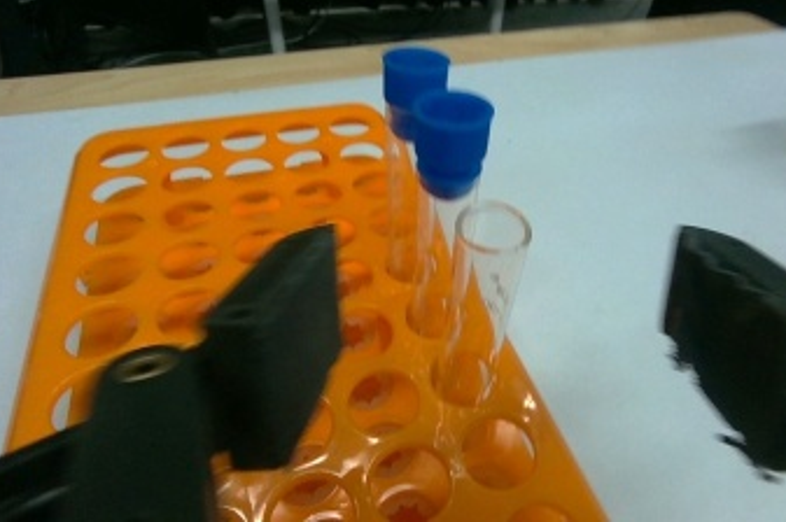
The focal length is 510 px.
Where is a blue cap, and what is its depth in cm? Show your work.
Pixel: (451, 113)
Edge pixels: (453, 92), (453, 196)
Span in pixels = 196 - 92 = 104 px
Actual span ~ 2.2 cm
Distance from the camera = focal length * actual span / span in pixels = 510 * 2.2 / 104 = 10.8 cm
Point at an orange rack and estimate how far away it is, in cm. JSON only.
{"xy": [190, 189], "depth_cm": 19.1}
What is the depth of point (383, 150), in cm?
21.9
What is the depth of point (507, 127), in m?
0.332
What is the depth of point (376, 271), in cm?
16.5
